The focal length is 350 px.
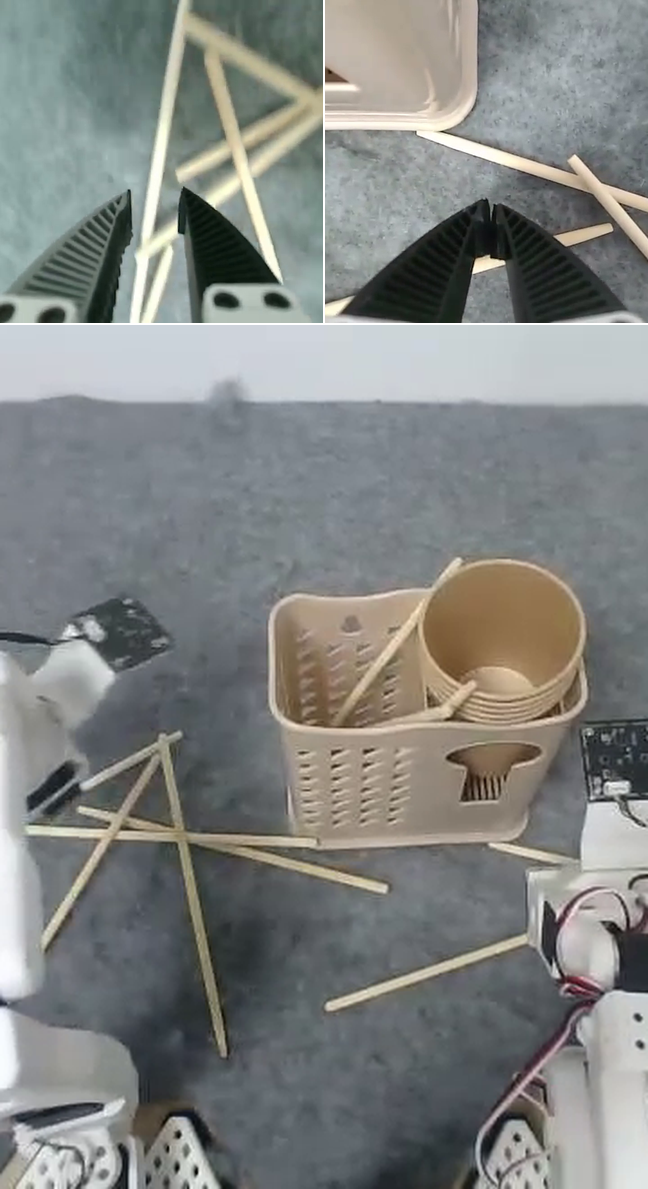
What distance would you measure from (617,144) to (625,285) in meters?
0.058

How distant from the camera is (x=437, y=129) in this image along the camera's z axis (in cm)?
14.9

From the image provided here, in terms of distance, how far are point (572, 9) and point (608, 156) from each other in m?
0.066

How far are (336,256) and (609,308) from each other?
0.113m

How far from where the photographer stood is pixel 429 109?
0.463 feet

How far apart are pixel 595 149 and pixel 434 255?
8.4 cm

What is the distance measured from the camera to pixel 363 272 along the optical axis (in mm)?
150

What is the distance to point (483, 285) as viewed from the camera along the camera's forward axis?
0.482 ft

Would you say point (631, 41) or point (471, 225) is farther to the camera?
point (631, 41)

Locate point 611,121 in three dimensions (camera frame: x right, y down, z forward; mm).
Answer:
(53, -17, 148)

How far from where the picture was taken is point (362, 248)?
15.0cm

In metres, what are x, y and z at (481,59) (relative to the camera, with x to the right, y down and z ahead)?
(-0.002, -0.044, 0.153)

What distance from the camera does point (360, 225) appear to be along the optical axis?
0.150m

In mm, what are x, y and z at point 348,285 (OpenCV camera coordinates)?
(-56, 50, 150)

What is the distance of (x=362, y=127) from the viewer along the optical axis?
15.0 centimetres

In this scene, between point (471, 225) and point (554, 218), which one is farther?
point (554, 218)

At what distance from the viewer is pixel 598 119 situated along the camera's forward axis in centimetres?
14.9

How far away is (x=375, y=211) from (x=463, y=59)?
0.073 m

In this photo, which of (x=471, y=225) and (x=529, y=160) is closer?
(x=471, y=225)

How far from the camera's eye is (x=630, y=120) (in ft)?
0.485

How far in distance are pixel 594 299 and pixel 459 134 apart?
0.089 metres
